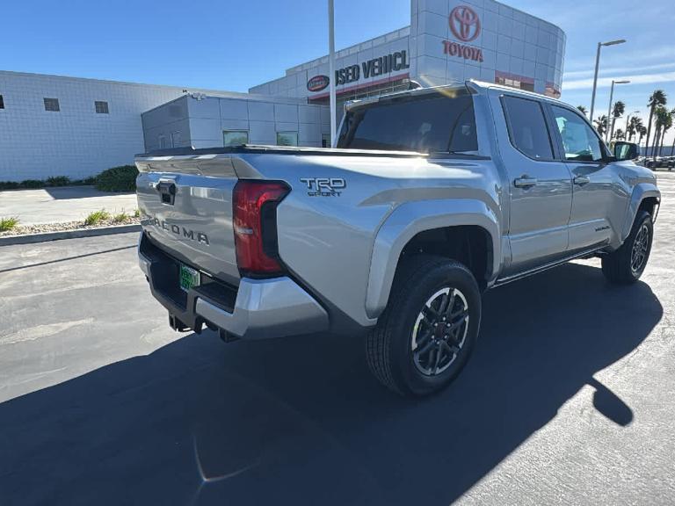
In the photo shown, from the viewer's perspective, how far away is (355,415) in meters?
2.59

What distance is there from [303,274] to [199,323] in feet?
2.43

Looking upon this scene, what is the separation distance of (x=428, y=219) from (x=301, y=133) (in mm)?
19908

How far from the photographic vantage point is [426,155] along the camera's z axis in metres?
2.75

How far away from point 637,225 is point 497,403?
348 cm

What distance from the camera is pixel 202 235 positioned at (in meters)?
2.31

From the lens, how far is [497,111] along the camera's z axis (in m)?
3.24

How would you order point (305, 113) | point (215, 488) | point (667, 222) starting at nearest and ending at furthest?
point (215, 488) < point (667, 222) < point (305, 113)

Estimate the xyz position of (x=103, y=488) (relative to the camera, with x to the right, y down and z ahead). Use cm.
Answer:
(-109, 110, 202)

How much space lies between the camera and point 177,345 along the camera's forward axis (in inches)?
140

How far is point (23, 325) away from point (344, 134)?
137 inches

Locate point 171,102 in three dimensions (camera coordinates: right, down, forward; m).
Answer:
(-7.72, -7.03, 20.28)

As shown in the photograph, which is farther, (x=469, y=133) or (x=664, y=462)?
(x=469, y=133)

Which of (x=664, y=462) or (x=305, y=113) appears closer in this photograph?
(x=664, y=462)

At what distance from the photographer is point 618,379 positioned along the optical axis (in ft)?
9.60

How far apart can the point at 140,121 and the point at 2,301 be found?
2490cm

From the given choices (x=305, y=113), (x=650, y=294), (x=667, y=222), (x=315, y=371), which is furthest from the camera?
(x=305, y=113)

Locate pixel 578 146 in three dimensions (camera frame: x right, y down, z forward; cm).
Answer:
(230, -102, 415)

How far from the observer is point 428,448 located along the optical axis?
2.28 m

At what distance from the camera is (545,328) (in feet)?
12.6

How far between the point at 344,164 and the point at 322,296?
68cm

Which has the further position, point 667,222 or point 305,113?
point 305,113

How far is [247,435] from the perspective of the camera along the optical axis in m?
2.40
